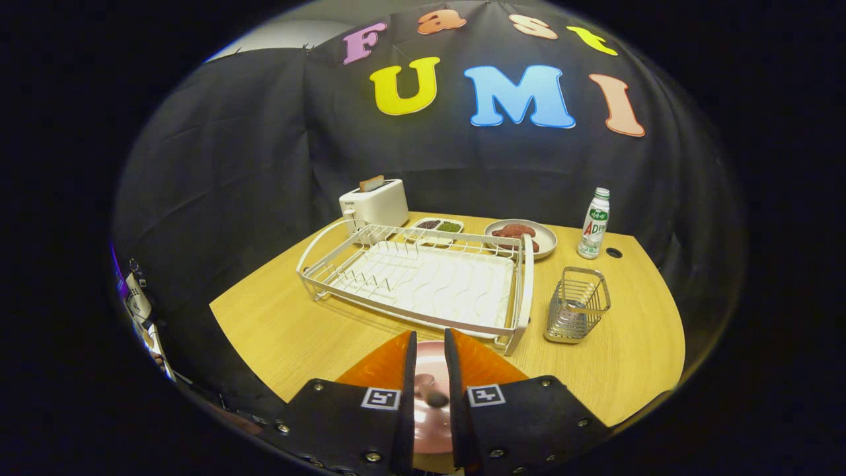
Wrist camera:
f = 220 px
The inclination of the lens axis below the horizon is 24 degrees.
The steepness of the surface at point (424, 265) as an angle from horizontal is 6 degrees.
